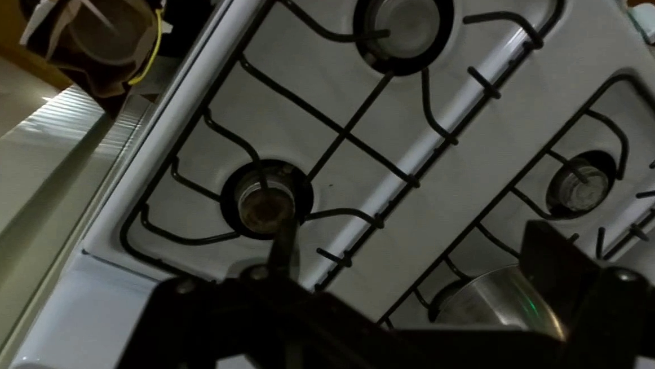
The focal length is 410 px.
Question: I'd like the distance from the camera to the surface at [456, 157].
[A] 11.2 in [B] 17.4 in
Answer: B

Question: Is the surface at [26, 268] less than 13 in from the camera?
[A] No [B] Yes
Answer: A

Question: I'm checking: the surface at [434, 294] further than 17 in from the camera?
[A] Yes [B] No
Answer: A

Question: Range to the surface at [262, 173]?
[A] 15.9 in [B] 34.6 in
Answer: A

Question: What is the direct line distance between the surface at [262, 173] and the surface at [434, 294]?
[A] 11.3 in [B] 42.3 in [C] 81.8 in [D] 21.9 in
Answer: A

